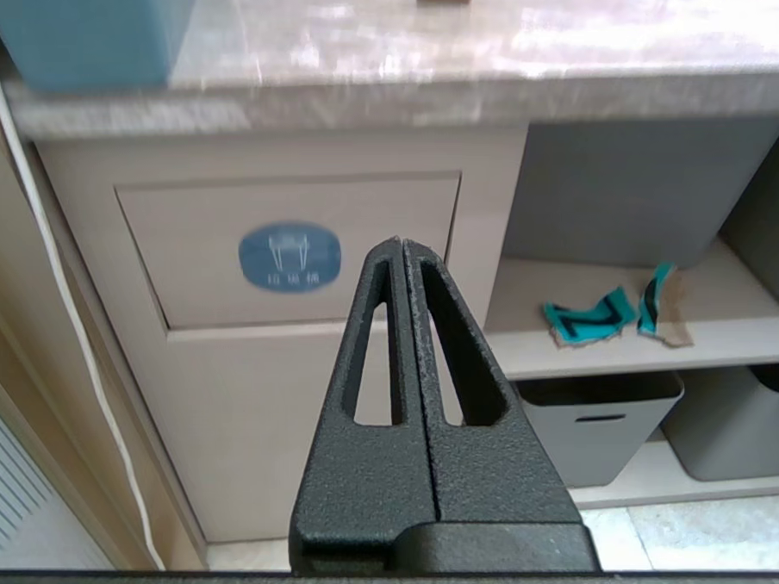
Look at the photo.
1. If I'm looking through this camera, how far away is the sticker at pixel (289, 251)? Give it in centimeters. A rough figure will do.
About 55 centimeters.
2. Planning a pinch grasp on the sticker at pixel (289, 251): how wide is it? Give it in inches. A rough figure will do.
About 4 inches.
